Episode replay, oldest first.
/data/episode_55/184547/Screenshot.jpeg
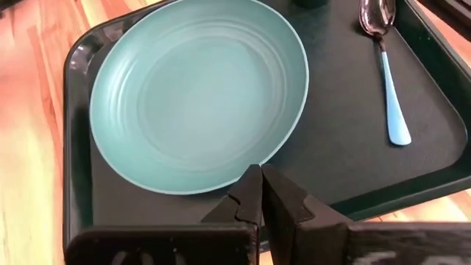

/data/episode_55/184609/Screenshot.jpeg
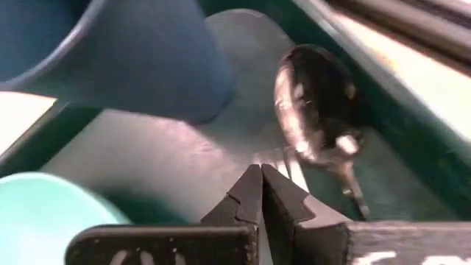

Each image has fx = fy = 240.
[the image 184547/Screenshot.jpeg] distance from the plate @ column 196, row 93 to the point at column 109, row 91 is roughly 11.0 cm
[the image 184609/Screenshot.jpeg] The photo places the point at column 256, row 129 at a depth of 16.0 cm.
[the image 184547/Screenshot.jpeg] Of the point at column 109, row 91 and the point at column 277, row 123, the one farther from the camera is the point at column 109, row 91.
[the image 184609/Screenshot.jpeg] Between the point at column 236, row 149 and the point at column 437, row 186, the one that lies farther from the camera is the point at column 236, row 149.
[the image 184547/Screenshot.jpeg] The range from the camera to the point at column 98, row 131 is 27.3 cm.
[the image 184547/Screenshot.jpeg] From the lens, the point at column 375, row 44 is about 29.8 cm away.
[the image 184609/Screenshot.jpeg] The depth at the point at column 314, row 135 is 13.2 cm.
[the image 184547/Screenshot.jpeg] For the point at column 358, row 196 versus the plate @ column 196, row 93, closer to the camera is the point at column 358, row 196.
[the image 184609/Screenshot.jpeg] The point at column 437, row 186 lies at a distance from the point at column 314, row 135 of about 6.2 cm.
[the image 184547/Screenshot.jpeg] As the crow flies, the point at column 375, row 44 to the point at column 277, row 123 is 16.9 cm.
